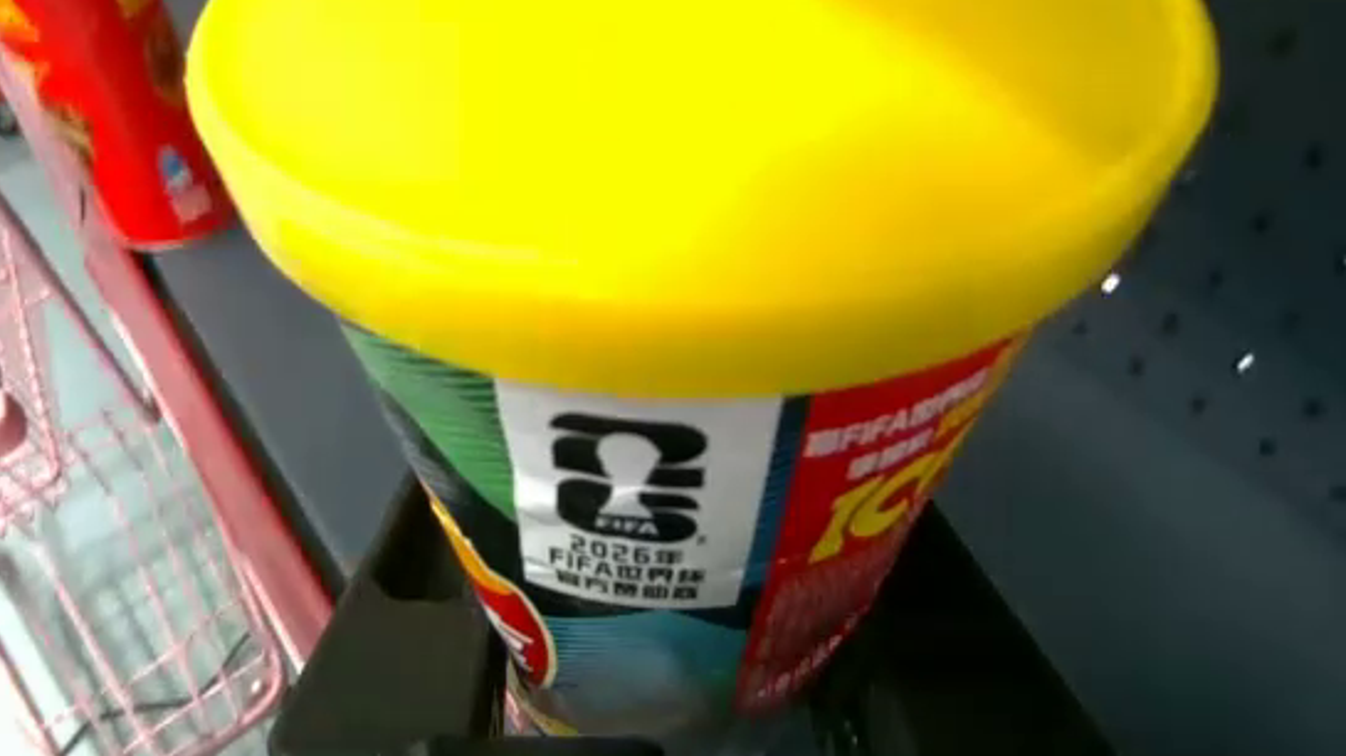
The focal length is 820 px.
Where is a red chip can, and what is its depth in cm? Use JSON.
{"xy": [65, 1], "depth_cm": 29.3}
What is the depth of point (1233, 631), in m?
0.270
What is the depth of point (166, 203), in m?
0.367
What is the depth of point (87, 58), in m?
0.309
